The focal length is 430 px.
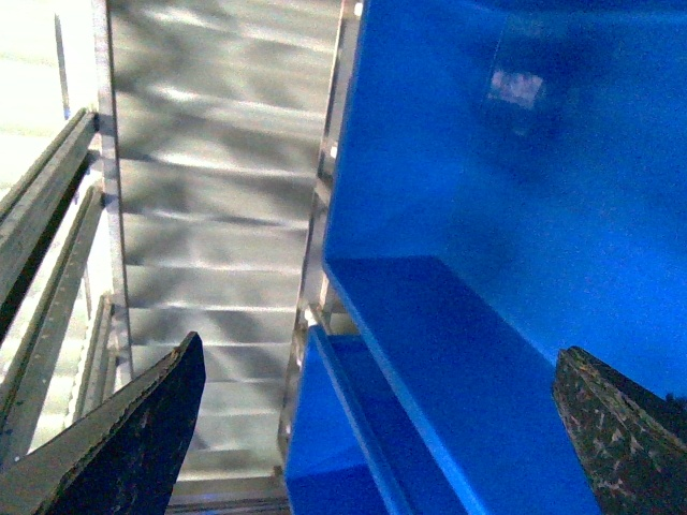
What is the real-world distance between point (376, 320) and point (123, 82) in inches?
31.42

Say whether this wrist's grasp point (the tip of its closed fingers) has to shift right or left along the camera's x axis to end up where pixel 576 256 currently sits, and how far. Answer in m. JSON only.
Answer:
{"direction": "right", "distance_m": 0.212}

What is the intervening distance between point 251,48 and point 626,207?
83.0 centimetres

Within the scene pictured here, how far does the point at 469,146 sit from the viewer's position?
1.606 ft

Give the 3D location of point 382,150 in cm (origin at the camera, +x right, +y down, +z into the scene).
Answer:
(4.3, -12.3, 47.3)

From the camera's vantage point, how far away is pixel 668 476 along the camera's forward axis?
0.225ft

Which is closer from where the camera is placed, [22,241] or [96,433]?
[96,433]

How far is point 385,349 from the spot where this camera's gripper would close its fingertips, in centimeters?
31.4

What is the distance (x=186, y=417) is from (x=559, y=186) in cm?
42.7

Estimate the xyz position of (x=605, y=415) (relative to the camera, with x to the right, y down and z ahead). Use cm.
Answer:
(5.0, 3.0, 8.1)

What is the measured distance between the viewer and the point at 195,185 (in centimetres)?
102.9

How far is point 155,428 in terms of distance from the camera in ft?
0.253

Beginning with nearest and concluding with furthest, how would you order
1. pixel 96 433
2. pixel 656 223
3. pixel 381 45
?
1. pixel 96 433
2. pixel 656 223
3. pixel 381 45

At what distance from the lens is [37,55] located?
0.837 meters

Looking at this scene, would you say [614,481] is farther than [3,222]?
No

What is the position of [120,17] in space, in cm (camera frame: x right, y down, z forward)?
(-44.3, -48.6, 84.1)

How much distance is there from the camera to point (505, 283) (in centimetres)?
48.5

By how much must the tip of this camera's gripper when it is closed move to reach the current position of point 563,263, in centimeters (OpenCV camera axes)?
(20.6, -2.1, 31.5)

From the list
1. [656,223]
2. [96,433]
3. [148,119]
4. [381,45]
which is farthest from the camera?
[148,119]

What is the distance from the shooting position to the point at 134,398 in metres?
0.075

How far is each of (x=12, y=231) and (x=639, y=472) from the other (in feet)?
1.732

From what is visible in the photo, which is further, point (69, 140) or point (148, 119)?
point (148, 119)

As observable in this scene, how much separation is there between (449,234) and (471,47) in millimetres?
212

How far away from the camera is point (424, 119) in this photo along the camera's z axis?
1.524 ft

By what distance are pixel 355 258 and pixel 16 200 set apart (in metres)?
0.400

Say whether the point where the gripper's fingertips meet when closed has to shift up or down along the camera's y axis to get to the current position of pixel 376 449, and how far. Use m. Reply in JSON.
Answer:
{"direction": "down", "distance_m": 0.174}

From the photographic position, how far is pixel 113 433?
67 millimetres
